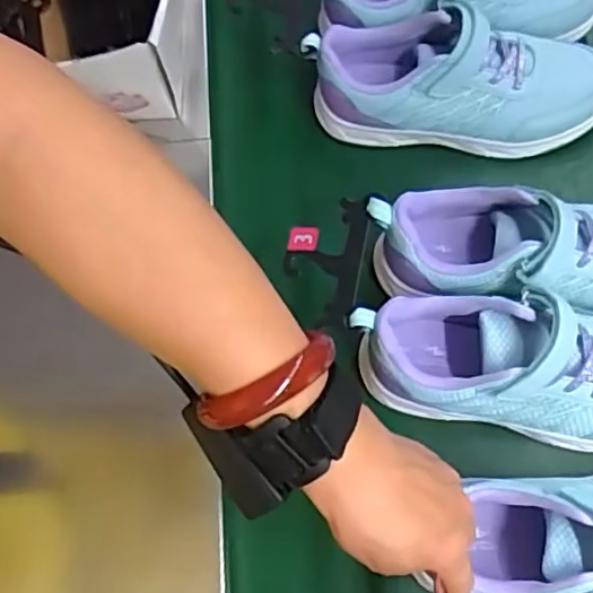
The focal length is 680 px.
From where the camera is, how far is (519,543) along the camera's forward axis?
1.414 ft

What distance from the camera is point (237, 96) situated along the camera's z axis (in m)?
0.62

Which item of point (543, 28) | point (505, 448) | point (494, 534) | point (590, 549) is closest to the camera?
point (590, 549)

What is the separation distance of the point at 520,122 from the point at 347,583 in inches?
14.54

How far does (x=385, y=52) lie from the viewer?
0.56 meters

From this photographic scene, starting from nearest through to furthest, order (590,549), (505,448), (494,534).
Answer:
(590,549) < (494,534) < (505,448)

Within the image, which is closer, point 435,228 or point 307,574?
point 307,574

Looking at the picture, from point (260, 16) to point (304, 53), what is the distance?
0.05m

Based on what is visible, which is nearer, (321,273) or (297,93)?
(321,273)

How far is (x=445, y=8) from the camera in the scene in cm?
50.8

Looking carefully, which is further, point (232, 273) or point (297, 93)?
point (297, 93)

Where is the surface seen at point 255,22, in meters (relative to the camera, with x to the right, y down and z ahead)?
(-0.031, -0.216, 0.547)

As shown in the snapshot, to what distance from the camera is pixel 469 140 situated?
54.6cm

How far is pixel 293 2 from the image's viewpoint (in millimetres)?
558

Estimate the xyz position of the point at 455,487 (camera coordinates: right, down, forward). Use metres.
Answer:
(0.086, 0.103, 0.354)

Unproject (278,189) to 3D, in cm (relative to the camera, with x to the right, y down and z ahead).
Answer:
(-1.7, -10.7, 68.7)

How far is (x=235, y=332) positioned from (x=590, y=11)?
1.450 ft

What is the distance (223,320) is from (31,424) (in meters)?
0.40

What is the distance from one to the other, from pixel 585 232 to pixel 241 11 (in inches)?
12.38

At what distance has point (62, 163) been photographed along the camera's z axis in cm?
25.9

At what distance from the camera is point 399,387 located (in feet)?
1.50

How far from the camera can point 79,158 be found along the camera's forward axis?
26.3 centimetres

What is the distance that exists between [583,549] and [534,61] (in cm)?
36.1
